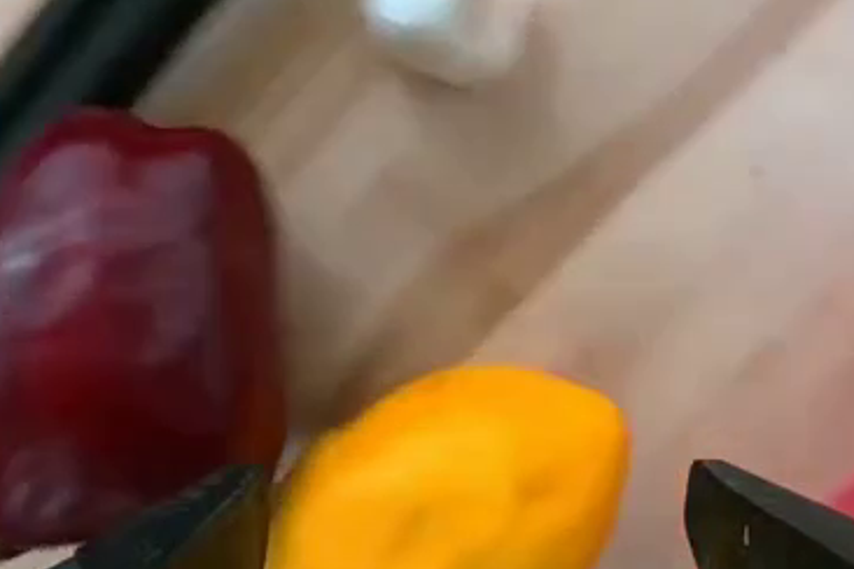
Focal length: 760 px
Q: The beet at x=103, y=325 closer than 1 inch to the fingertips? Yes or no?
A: No
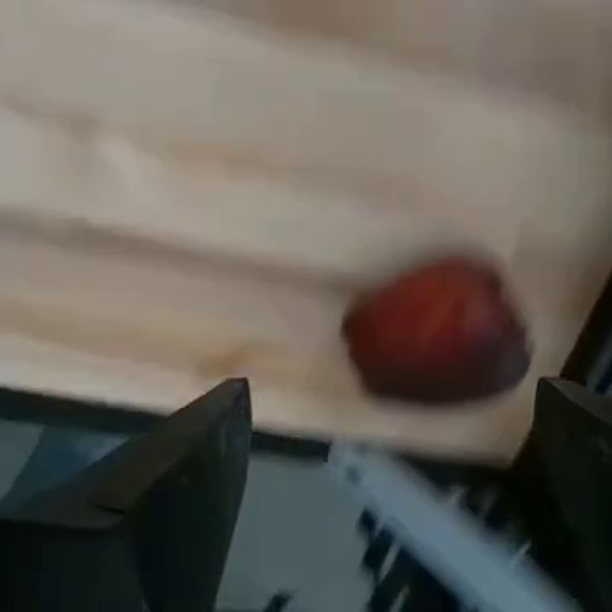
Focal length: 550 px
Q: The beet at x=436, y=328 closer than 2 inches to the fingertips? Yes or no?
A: No
